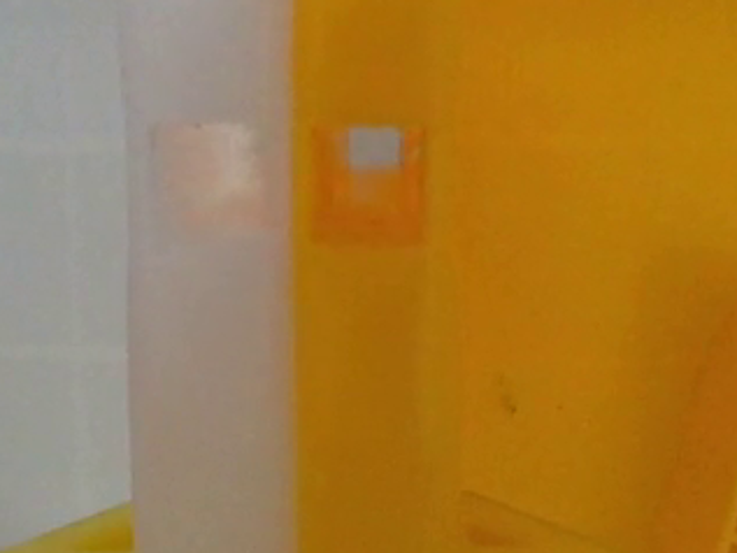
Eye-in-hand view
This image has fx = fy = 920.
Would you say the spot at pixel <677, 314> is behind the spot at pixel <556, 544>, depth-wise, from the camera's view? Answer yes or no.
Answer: yes
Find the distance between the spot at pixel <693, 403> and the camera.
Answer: ~128 millimetres
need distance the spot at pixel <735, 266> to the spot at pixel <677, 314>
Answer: ~10 millimetres
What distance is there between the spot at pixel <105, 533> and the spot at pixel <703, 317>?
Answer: ~84 millimetres
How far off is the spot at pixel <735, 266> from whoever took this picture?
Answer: ~125 millimetres
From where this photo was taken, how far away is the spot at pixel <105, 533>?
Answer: ~76 millimetres
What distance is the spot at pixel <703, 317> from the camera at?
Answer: ~126 millimetres
